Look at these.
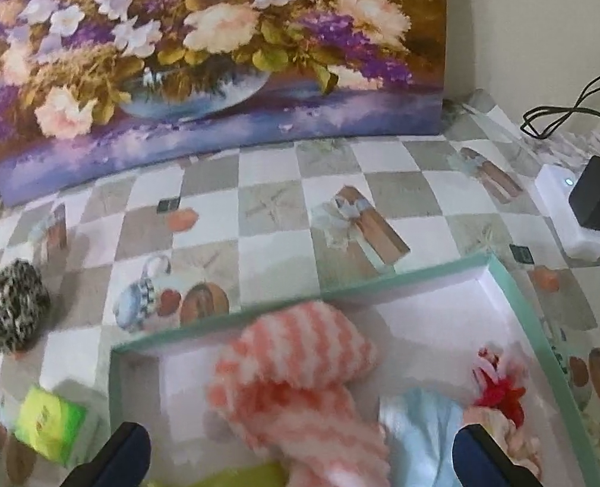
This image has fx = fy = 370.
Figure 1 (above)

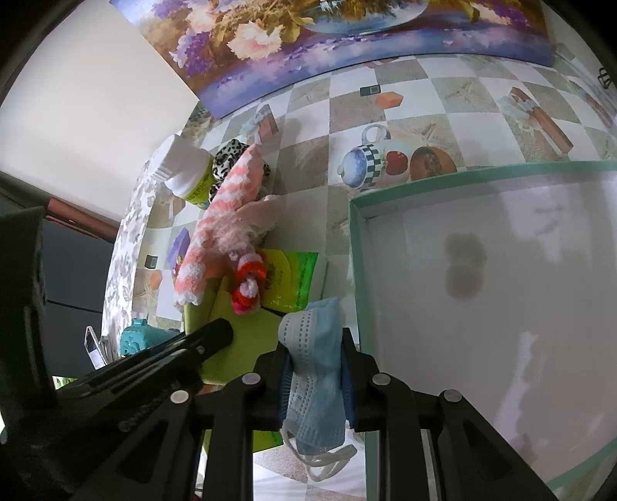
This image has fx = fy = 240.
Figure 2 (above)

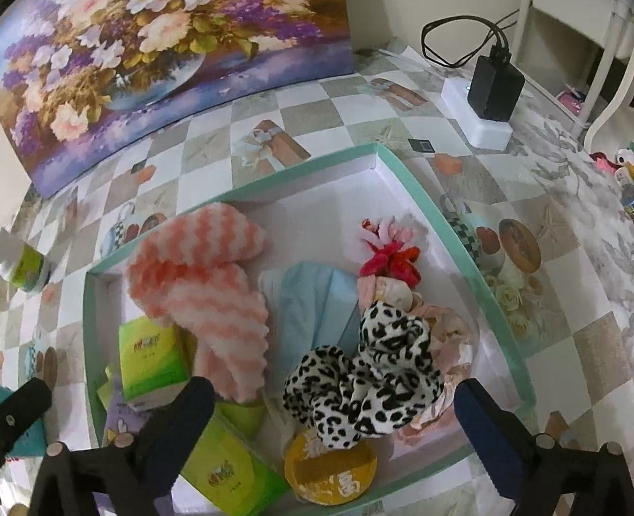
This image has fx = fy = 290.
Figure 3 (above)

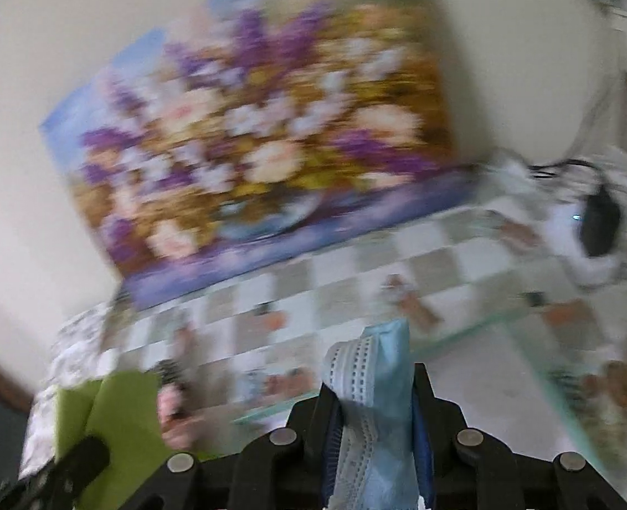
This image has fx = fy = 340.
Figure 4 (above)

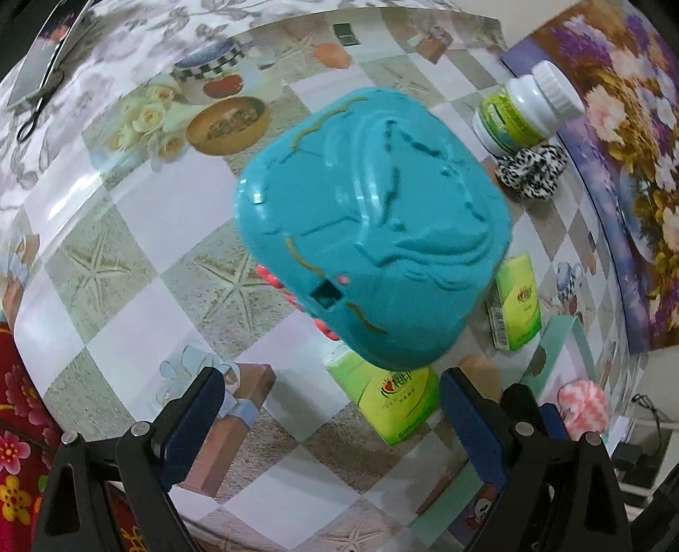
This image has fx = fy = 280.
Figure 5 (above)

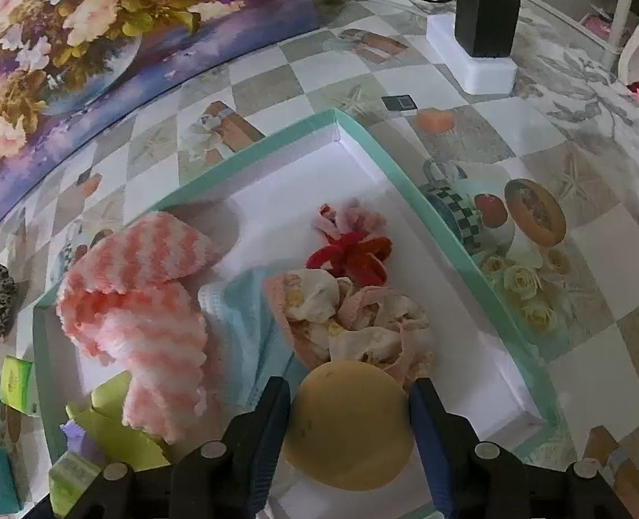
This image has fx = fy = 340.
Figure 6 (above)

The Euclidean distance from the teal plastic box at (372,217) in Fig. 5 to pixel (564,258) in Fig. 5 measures 28.6 cm.
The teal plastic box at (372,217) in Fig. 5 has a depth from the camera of 6.9 cm.
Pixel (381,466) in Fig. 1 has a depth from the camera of 16.0 cm.
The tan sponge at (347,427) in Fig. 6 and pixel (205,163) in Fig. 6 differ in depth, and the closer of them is the tan sponge at (347,427) in Fig. 6.
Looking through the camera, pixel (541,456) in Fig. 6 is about 12.7 cm away.
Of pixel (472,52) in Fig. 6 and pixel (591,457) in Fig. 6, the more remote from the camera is pixel (472,52) in Fig. 6.
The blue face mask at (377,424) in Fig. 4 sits 9.0 cm from the camera.
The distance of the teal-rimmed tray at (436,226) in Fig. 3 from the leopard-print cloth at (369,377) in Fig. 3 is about 11.9 cm.
